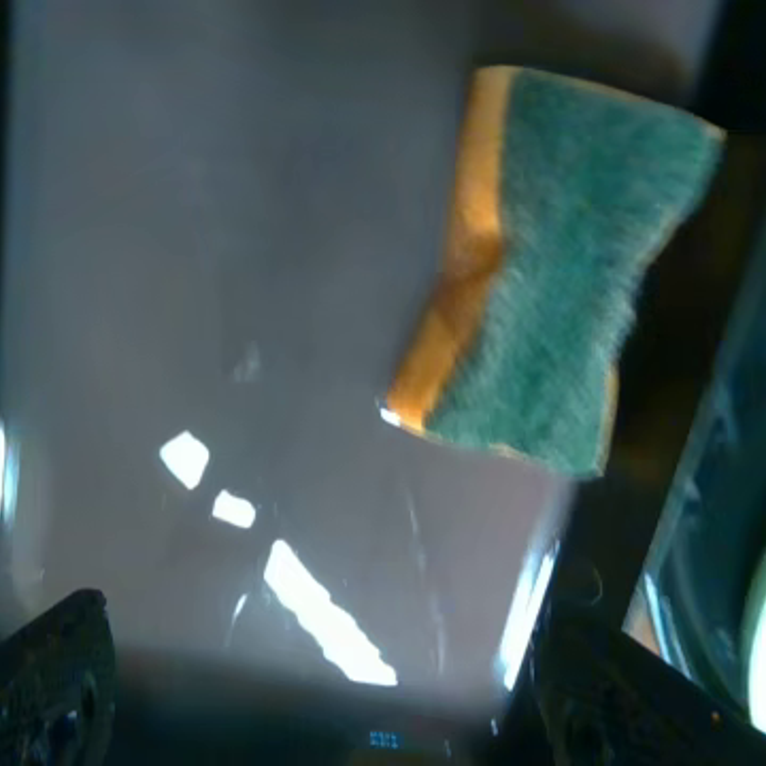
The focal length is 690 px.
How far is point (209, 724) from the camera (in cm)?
23.1
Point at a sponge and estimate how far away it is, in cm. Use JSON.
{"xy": [586, 160], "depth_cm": 15.4}
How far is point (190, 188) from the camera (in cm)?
18.3
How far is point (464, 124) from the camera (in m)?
0.18
